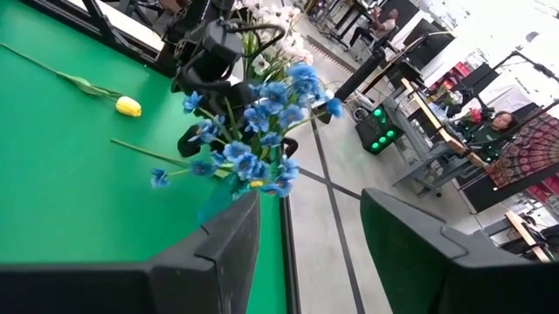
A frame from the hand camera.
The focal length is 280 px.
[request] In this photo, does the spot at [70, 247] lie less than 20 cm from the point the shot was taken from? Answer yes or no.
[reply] No
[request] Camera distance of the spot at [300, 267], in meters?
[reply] 1.757 m
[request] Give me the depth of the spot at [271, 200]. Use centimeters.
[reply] 70.4 cm
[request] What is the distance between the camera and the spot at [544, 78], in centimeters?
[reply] 316.6 cm
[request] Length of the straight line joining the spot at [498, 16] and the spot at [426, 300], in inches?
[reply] 199.6 in
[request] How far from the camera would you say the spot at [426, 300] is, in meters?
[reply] 0.065 m
